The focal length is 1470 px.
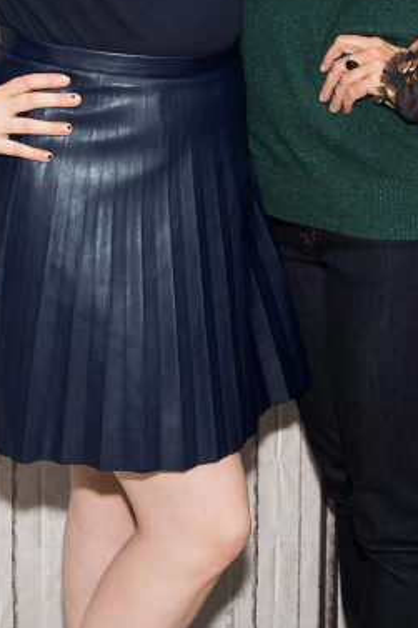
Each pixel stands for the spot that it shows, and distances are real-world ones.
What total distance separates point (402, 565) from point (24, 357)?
2.04 feet

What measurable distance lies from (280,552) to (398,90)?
92 cm

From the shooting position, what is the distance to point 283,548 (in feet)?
8.09

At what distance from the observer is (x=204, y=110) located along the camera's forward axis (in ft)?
6.13

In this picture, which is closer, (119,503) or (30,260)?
(30,260)

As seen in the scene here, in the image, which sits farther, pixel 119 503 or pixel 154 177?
pixel 119 503

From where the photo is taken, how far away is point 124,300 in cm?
185

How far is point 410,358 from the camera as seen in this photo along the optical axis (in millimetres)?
1959

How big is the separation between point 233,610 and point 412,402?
2.15 feet

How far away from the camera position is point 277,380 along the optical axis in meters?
2.03

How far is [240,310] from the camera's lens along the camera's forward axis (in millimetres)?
1946

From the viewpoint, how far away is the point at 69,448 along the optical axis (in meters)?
1.89

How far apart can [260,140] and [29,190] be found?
33 cm

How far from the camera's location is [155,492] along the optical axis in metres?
1.97

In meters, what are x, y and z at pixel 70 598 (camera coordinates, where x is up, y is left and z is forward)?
(-0.42, 0.21, 2.25)

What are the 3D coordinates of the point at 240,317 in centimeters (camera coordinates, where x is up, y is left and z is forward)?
(0, -4, 194)

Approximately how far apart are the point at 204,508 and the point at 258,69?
1.91 ft

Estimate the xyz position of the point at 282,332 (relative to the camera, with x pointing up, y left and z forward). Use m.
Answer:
(-0.02, -0.10, 2.03)

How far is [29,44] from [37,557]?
0.93 meters

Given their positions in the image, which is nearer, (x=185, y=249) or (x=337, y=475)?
(x=185, y=249)

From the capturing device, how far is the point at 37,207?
184 centimetres
